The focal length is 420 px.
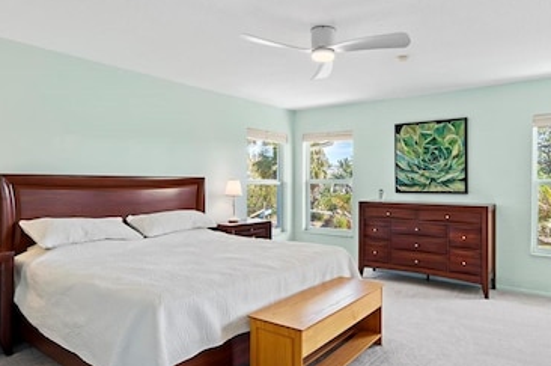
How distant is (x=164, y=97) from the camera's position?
497 centimetres

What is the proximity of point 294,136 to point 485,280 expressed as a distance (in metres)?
3.61

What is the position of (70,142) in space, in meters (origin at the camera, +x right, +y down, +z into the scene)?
(-1.93, -0.39, 4.17)

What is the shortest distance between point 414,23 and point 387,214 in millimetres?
2784

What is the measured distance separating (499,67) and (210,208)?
374 centimetres

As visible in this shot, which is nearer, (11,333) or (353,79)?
(11,333)

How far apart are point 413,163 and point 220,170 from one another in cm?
259

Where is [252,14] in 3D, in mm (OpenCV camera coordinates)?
(-149, -1163, 2893)

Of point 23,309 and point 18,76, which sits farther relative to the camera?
point 18,76

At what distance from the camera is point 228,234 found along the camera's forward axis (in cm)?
464

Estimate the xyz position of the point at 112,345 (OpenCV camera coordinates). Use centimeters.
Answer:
(-85, 85, 230)

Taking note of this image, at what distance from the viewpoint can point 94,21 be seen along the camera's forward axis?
3.22 metres

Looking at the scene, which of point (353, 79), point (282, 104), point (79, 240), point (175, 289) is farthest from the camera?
point (282, 104)

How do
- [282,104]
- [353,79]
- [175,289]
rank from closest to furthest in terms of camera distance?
[175,289]
[353,79]
[282,104]

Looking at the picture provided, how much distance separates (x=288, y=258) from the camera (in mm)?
3279

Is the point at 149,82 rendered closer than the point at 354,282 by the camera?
No

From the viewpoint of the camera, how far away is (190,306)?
7.69 ft

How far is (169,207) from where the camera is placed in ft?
15.9

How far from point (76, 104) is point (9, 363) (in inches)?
90.1

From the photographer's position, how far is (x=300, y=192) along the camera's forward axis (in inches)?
267

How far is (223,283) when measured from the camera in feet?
8.48

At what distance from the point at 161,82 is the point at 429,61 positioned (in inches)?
117

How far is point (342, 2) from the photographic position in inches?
104
